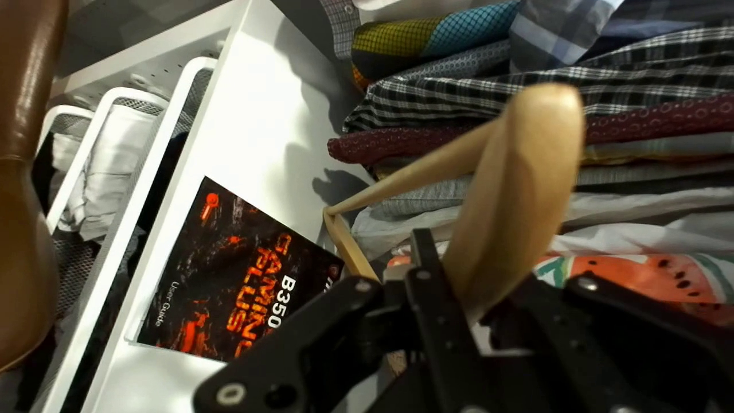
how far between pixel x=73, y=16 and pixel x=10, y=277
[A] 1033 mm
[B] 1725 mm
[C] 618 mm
C
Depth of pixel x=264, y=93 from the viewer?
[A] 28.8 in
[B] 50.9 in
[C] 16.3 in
C
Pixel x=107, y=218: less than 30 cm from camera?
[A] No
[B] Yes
A
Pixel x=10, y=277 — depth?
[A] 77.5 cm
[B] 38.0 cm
B
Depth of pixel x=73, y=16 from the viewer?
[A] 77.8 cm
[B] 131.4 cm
A
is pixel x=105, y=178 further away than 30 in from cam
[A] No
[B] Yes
A
